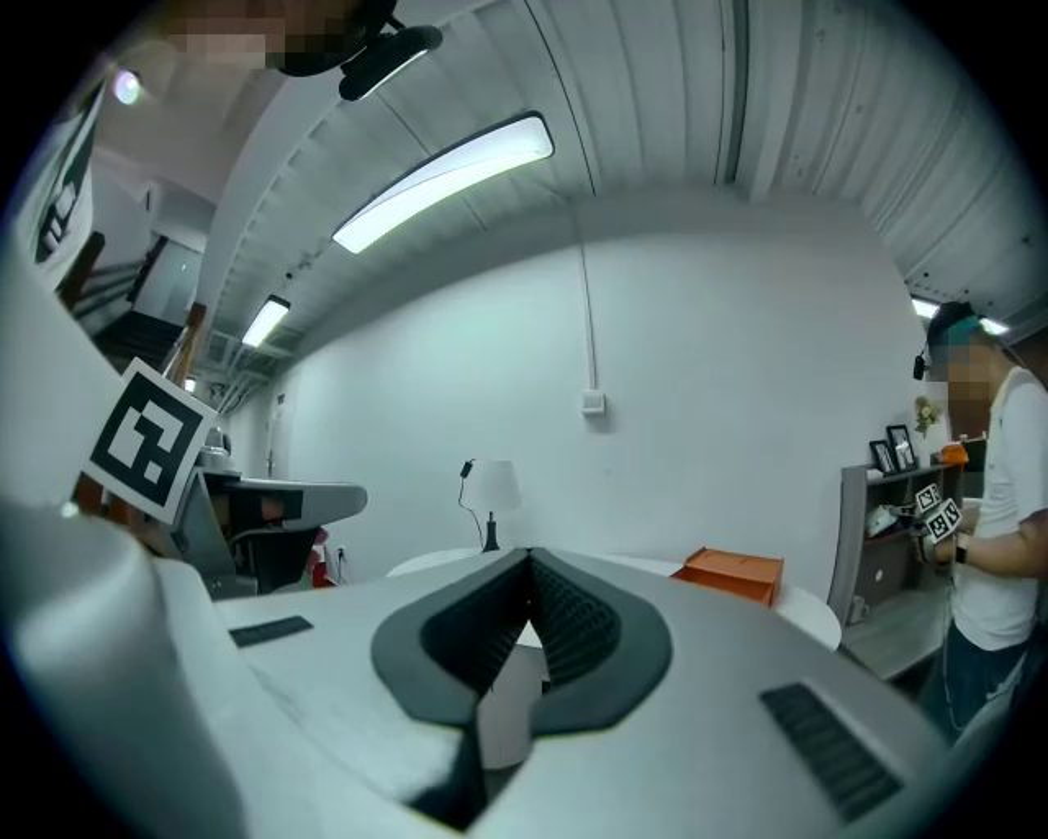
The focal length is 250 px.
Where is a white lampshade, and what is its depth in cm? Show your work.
Pixel: (493, 490)
Opposite edges: (465, 486), (516, 486)
Span in the image = 516 - 465 = 51 px
Physical span ≈ 17.7 cm
Depth = focal length · physical span / span in the image = 250 · 17.7 / 51 = 86.8 cm
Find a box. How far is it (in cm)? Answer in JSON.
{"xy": [737, 569], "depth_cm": 45.5}
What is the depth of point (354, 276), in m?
1.645
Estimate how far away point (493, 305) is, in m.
1.233
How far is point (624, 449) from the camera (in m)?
0.888
